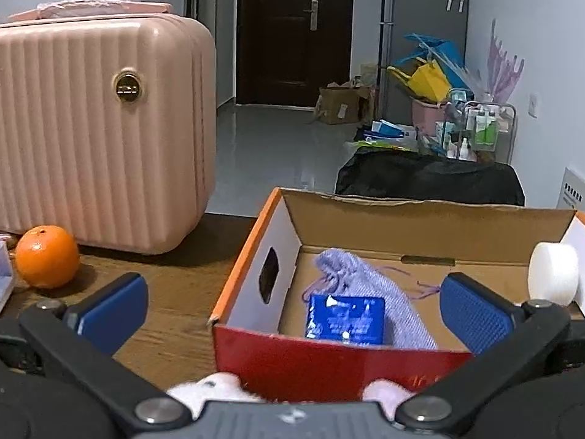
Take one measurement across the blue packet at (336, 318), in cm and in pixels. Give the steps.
Physical span ≈ 5.2 cm
Edge pixels: (307, 317), (384, 322)
Span in the image = sqrt((384 - 307)^2 + (322 - 317)^2) = 77 px
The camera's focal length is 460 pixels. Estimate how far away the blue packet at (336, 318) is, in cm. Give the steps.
Depth = focal length * physical span / span in the image = 460 * 5.2 / 77 = 31.1 cm
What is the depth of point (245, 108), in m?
4.714
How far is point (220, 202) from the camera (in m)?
2.535
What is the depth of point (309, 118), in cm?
439.8
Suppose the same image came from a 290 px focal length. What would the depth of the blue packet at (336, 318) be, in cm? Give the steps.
Depth = focal length * physical span / span in the image = 290 * 5.2 / 77 = 19.6 cm
